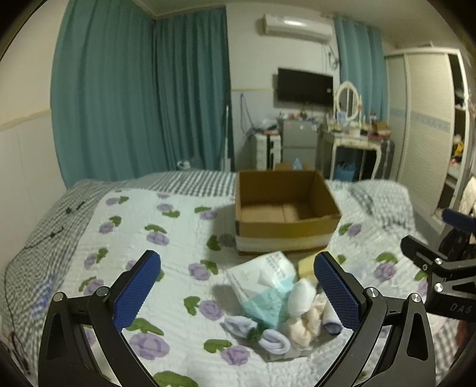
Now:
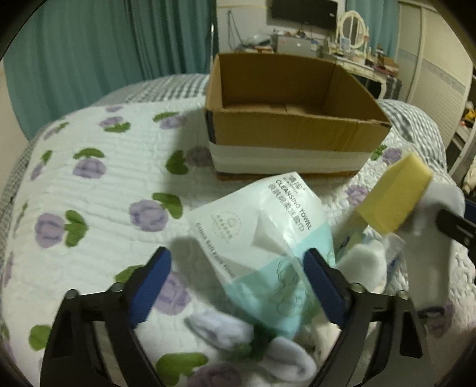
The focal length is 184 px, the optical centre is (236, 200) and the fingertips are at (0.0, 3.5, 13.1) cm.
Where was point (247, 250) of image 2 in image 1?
[255, 285]
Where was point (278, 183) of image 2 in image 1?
[270, 256]
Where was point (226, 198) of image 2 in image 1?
[242, 264]
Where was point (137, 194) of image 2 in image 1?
[191, 259]
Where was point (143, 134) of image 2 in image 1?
[189, 221]
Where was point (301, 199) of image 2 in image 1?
[281, 264]
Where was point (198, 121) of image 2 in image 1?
[224, 215]
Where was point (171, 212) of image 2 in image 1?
[212, 271]
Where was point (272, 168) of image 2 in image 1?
[270, 248]
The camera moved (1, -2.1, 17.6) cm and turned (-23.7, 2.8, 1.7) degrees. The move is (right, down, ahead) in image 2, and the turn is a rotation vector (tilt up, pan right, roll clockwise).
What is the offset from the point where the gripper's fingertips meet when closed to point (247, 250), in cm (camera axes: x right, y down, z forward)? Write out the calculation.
Same point in image 1: (255, 285)
Lens distortion: too large to triangulate
Depth ≈ 12.6 cm
Right of the camera = (x - centre x) · depth / focal length = (247 - 236) · 12.6 / 184 = 0.8 cm
Down from the camera = (y - centre y) · depth / focal length = (250 - 200) · 12.6 / 184 = 3.4 cm
From the fingertips = (right, down, depth) - fingertips = (0.8, 3.4, 12.6) - (0.0, 3.5, 13.1) = (0.8, -0.1, -0.5) cm
Would the fingertips close on that exact spot? yes
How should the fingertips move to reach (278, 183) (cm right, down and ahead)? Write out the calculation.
Same point in image 1: (270, 256)
Lens distortion: too large to triangulate
Depth ≈ 15.0 cm
Right of the camera = (x - centre x) · depth / focal length = (278 - 236) · 15.0 / 184 = 3.4 cm
Down from the camera = (y - centre y) · depth / focal length = (183 - 200) · 15.0 / 184 = -1.4 cm
From the fingertips = (right, down, depth) - fingertips = (3.4, -1.4, 15.0) - (0.0, 3.5, 13.1) = (3.4, -4.9, 1.9) cm
Would the fingertips close on that exact spot? no
